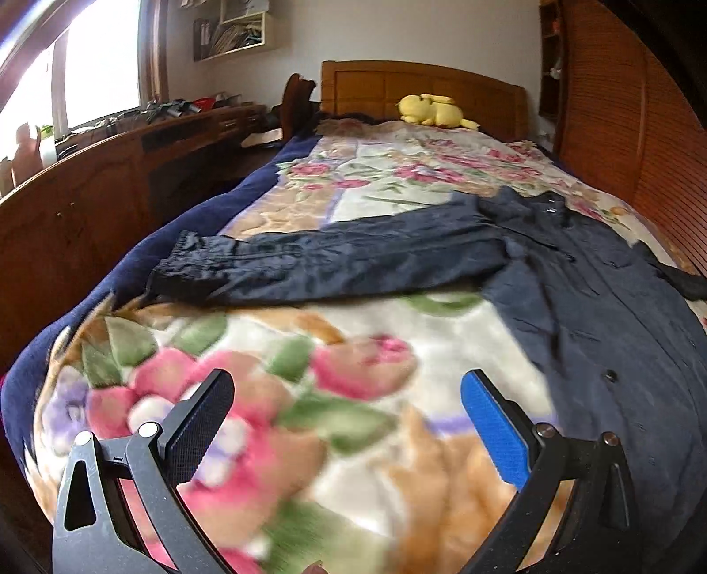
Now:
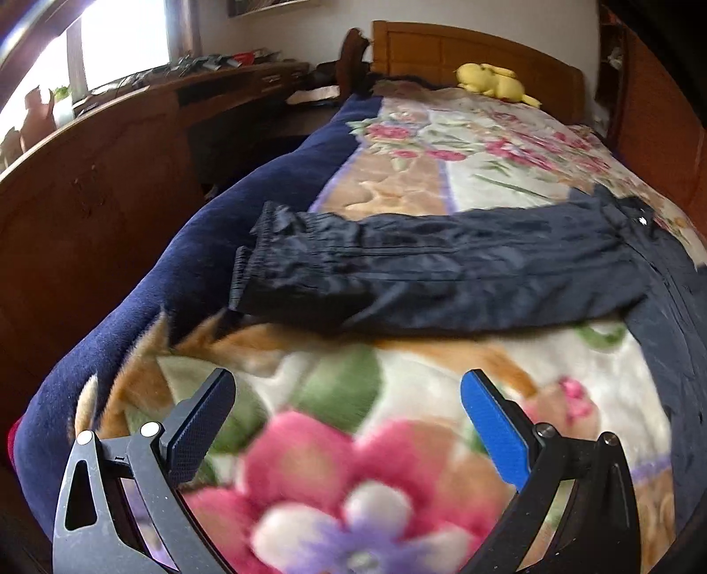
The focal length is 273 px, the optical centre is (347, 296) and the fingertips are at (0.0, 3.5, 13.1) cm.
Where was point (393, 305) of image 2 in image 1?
[238, 285]
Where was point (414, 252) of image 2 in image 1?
[271, 255]
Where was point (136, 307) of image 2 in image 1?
[97, 291]
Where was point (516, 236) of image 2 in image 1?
[368, 235]
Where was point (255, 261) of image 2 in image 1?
[163, 263]
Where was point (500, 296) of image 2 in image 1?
[320, 275]
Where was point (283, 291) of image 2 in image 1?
[174, 278]
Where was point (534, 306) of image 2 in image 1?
[352, 281]
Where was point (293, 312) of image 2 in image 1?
[181, 293]
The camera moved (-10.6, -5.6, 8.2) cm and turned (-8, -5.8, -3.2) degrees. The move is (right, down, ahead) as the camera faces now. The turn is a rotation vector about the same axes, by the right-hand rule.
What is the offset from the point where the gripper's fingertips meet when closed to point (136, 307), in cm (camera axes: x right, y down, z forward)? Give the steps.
Match in image 1: (97, 291)
Lens distortion: too large to triangulate
Depth by eye ≈ 13.6 cm
Right of the camera ≈ -13.4 cm
Down from the camera ≈ 0.7 cm
Offset = (right, down, depth) - fingertips = (-13.4, 0.7, 13.6) - (0.0, 3.5, 13.1) = (-13.4, -2.8, 0.5) cm
Between the fingers? no
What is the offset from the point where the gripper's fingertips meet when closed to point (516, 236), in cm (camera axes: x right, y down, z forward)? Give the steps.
Match in image 1: (368, 235)
Lens distortion: too large to triangulate
Depth by eye ≈ 22.1 cm
Right of the camera ≈ 16.2 cm
Down from the camera ≈ -5.8 cm
Offset = (right, down, depth) - fingertips = (16.2, -5.8, 22.1) - (0.0, 3.5, 13.1) = (16.2, -9.3, 9.0) cm
Between the fingers? no
